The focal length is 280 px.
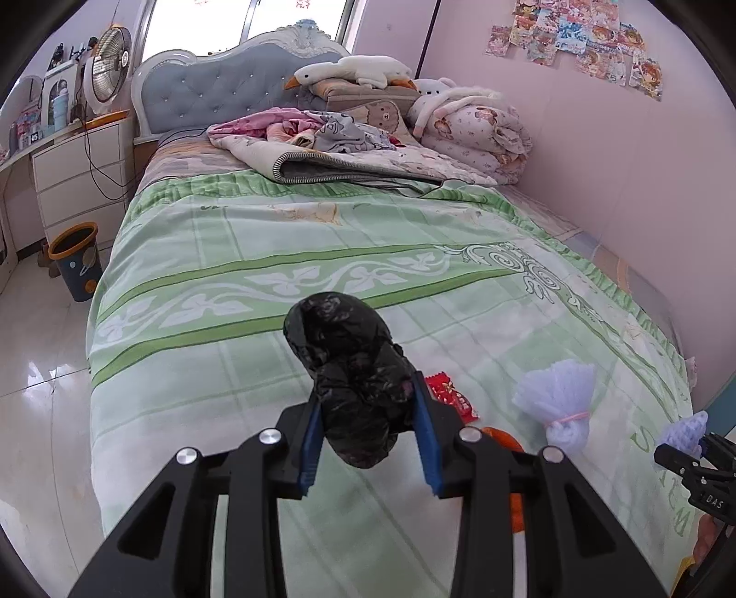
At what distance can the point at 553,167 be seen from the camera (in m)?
1.22

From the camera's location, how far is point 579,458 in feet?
0.56

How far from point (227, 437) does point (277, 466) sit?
9.4 cm

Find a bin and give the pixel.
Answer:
(76, 260)

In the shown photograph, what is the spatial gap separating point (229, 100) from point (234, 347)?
5.538 ft

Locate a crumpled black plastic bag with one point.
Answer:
(354, 382)

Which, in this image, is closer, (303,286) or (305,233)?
(303,286)

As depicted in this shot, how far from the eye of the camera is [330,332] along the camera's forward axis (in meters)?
0.10

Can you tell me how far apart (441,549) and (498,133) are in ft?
4.72

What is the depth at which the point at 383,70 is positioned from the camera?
117.0 cm

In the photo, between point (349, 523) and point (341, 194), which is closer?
point (349, 523)

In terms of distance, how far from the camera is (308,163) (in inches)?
20.25

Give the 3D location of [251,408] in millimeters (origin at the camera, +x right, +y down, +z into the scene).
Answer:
(-72, 58, 157)

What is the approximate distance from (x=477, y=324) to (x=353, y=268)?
14.8 centimetres

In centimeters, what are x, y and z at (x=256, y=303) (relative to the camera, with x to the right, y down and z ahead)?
(-9.5, -0.8, 22.8)

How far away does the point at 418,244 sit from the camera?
39.8 cm

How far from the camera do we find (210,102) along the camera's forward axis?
105.8 cm

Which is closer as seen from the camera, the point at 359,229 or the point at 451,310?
the point at 451,310

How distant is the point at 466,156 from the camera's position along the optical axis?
3.793 feet

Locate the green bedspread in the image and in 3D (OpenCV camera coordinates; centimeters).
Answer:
(276, 239), at (-10.7, -8.6, 31.1)
